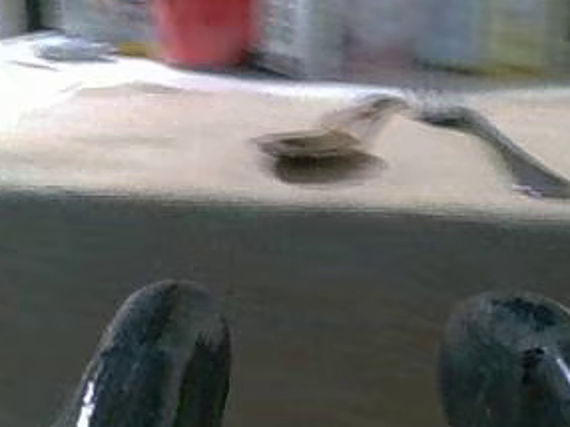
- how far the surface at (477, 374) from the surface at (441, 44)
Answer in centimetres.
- The direct distance between the surface at (477, 374) and the surface at (441, 44) works out to 53 cm.
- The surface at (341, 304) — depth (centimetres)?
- Along the camera's viewing axis, the surface at (341, 304) is 27 cm out.
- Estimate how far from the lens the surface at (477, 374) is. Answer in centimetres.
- The surface at (477, 374) has a depth from the camera of 9 cm.
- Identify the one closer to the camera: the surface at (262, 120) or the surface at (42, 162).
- Of the surface at (262, 120) and the surface at (42, 162), the camera is closer to the surface at (42, 162).
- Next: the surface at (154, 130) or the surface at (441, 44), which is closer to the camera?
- Between the surface at (154, 130) and the surface at (441, 44), the one more in the foreground is the surface at (154, 130).
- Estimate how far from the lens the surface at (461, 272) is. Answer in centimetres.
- Looking through the camera, the surface at (461, 272) is about 26 cm away.
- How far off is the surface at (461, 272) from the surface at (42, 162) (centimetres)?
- The 3D distance between the surface at (42, 162) and the surface at (461, 272) comes to 17 cm.
